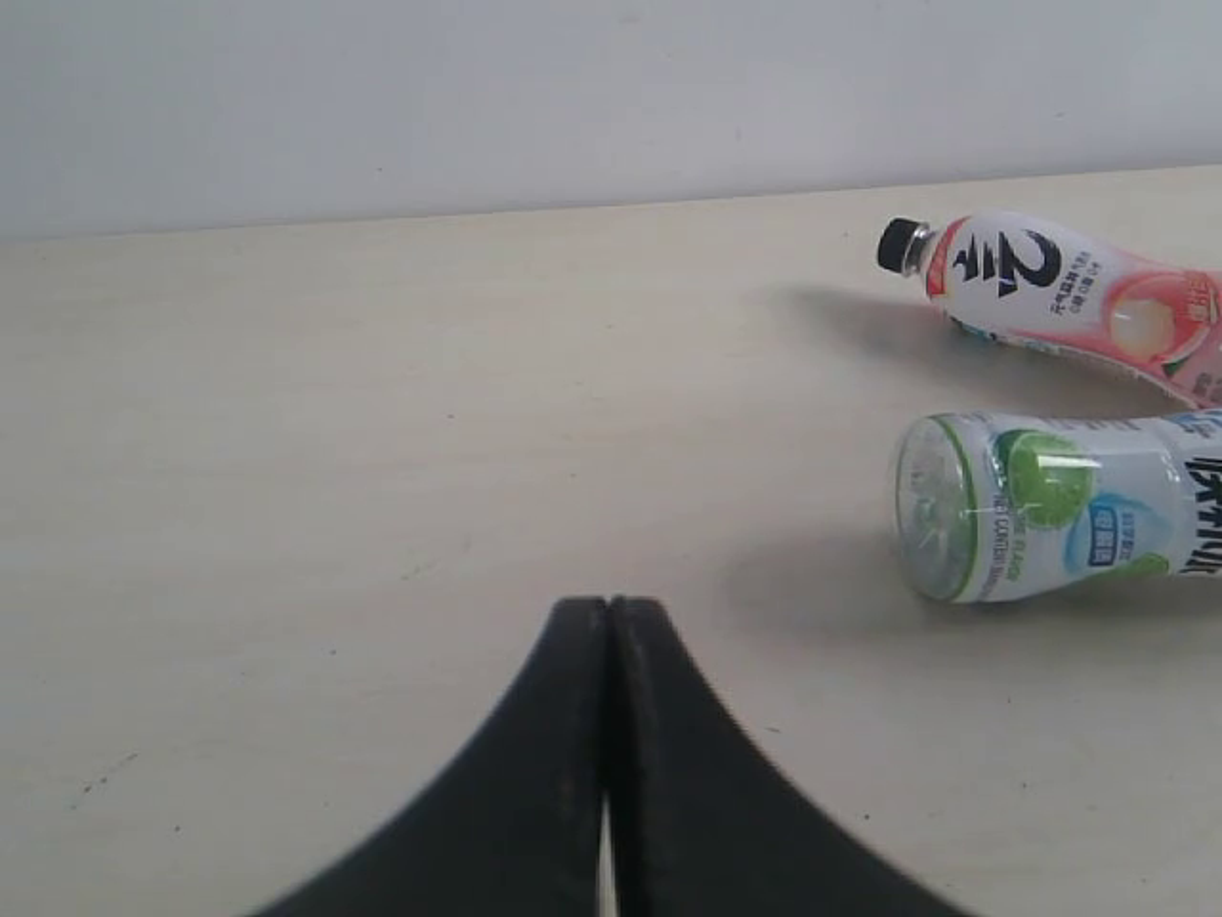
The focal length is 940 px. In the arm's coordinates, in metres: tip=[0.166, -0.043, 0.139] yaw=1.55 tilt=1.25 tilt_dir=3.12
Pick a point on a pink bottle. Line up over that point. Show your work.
Pink bottle: pixel (1068, 285)
Spot straight below the gripper: below the picture
Gap right in the picture ≈ 0.223 m
Gap up in the picture ≈ 0.330 m
Picture right, in the arm's axes = (cos(yaw), sin(yaw)) = (cos(1.55), sin(1.55)) = (0.021, 1.000)
Picture up, in the arm's axes = (-sin(yaw), cos(yaw)) = (-1.000, 0.021)
Move = gap right × picture right + gap up × picture up = 0.223 × (0.021, 1.000) + 0.330 × (-1.000, 0.021) = (-0.325, 0.230) m
Target = tip + move = (0.166, -0.043) + (-0.325, 0.230) = (-0.159, 0.187) m
Distance to move = √((-0.325)² + 0.230²) = 0.398 m
Lined up already (within 0.02 m)? 0.398 ≥ 0.02, so no
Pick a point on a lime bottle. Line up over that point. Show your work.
Lime bottle: pixel (1049, 507)
Spot straight below the gripper: below the picture
Gap right in the picture ≈ 0.144 m
Gap up in the picture ≈ 0.152 m
Picture right, in the arm's axes = (cos(yaw), sin(yaw)) = (cos(1.55), sin(1.55)) = (0.021, 1.000)
Picture up, in the arm's axes = (-sin(yaw), cos(yaw)) = (-1.000, 0.021)
Move = gap right × picture right + gap up × picture up = 0.144 × (0.021, 1.000) + 0.152 × (-1.000, 0.021) = (-0.149, 0.147) m
Target = tip + move = (0.166, -0.043) + (-0.149, 0.147) = (0.017, 0.104) m
Distance to move = √((-0.149)² + 0.147²) = 0.209 m
Lined up already (within 0.02 m)? 0.209 ≥ 0.02, so no
